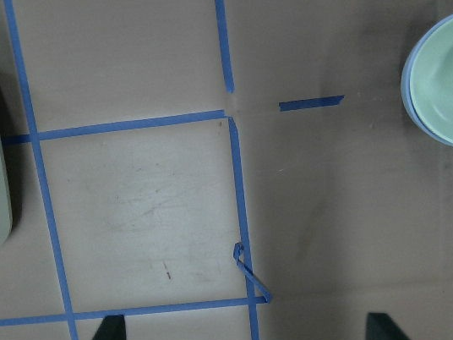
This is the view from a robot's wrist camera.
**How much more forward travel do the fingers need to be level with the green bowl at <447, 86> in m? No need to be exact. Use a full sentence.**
Only counting the approach direction, the green bowl at <447, 86> is forward of the fingertip plane by 0.28m.

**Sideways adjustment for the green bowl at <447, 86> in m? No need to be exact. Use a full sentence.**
The off-center distance of the green bowl at <447, 86> from the gripper centerline is 0.24m to the right.

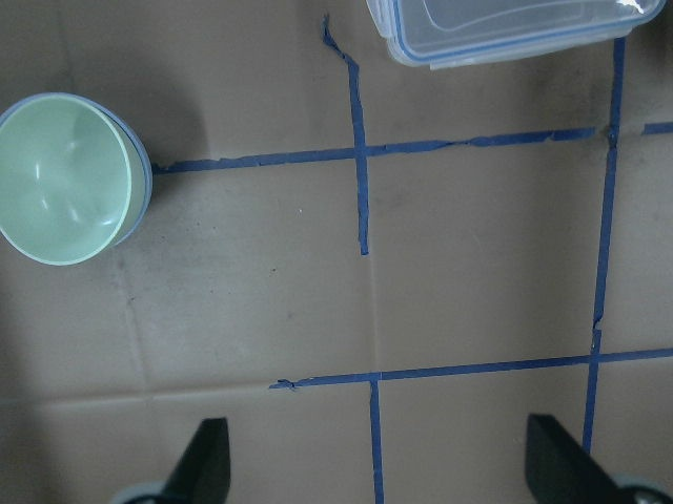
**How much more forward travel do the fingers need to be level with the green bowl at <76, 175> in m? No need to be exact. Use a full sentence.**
Only counting the approach direction, the green bowl is forward of the fingertip plane by 0.30m.

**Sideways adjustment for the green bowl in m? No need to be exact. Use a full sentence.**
The off-center distance of the green bowl from the gripper centerline is 0.26m to the left.

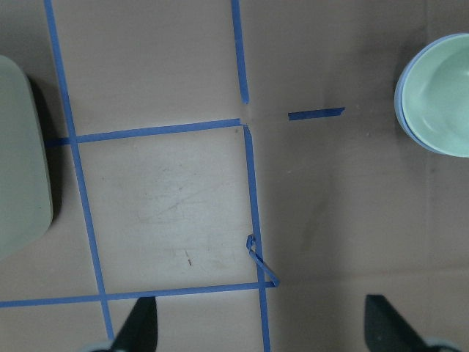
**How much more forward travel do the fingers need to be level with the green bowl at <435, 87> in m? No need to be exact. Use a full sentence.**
Only counting the approach direction, the green bowl at <435, 87> is forward of the fingertip plane by 0.28m.

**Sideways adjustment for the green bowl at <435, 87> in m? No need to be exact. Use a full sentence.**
The off-center distance of the green bowl at <435, 87> from the gripper centerline is 0.24m to the right.

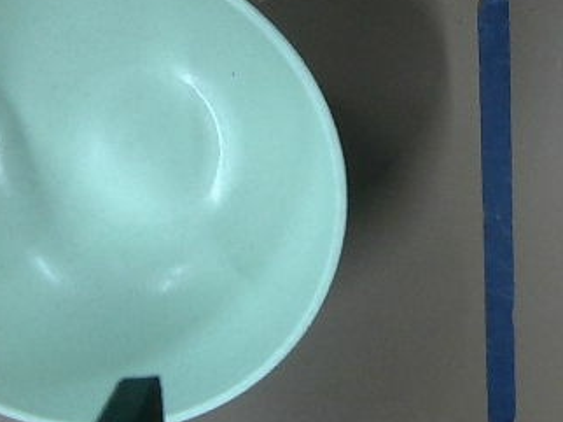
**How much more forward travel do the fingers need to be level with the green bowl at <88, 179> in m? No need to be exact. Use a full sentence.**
Only counting the approach direction, the green bowl is forward of the fingertip plane by 0.11m.

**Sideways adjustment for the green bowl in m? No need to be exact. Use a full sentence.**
The off-center distance of the green bowl from the gripper centerline is 0.10m to the left.

